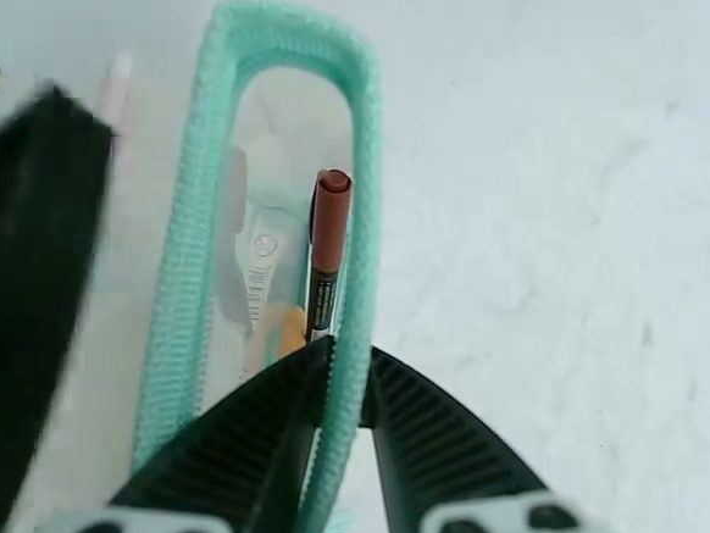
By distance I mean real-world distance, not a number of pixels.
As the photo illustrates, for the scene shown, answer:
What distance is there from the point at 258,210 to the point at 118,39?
130 mm

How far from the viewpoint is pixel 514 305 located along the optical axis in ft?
0.965

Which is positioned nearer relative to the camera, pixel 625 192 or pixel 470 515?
pixel 470 515

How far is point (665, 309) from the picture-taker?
11.36 inches

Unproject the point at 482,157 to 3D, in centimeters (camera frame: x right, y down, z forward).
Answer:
(6.9, -5.9, 30.0)

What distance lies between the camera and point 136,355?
30.8cm

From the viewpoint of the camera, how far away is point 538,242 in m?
0.295

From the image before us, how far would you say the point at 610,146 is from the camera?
29.5cm

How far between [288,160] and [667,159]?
0.664ft

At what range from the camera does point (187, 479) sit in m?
0.088

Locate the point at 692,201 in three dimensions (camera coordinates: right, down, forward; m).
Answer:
(0.177, -0.034, 0.290)

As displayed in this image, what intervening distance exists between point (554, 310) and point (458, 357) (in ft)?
0.186

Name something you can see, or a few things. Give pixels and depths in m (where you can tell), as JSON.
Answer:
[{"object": "brown-capped pen", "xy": [327, 243]}, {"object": "mint pouch", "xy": [177, 284], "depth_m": 0.121}]

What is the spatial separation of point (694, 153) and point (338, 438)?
0.268 metres

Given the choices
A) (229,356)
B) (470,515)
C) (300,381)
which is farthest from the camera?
(229,356)

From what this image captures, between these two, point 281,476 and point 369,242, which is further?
point 369,242

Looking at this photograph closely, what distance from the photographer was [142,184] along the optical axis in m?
0.314

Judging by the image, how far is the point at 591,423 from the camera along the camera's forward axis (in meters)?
0.289
